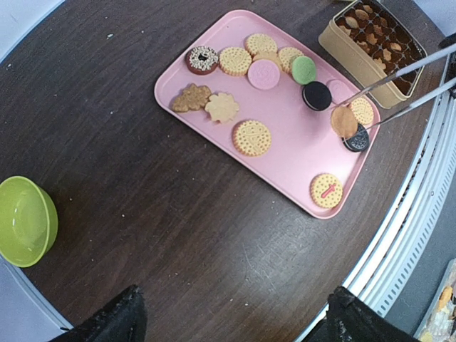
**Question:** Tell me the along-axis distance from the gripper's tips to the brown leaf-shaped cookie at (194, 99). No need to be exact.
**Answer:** Approximately 25 centimetres.

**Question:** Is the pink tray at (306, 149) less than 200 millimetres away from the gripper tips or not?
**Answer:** no

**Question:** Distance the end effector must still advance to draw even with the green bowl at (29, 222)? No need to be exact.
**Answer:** 14 centimetres from the fingertips.

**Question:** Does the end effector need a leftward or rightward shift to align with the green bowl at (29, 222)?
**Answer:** My answer: left.

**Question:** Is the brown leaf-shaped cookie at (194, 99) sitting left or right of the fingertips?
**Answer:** Left, as far as I can tell.

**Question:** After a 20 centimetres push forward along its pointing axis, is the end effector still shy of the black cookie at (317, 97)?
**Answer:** yes

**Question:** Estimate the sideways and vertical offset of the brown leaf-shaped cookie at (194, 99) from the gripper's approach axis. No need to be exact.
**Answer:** Go 6 centimetres to the left and 6 centimetres up.

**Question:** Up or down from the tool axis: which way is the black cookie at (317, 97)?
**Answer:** In the end effector's frame, pointing straight at the black cookie at (317, 97) requires the gripper to move up.

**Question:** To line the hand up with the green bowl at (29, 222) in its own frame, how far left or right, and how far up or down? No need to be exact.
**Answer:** Aligning the claw with the green bowl at (29, 222) in the gripper's frame takes 29 centimetres to the left and 7 centimetres down.

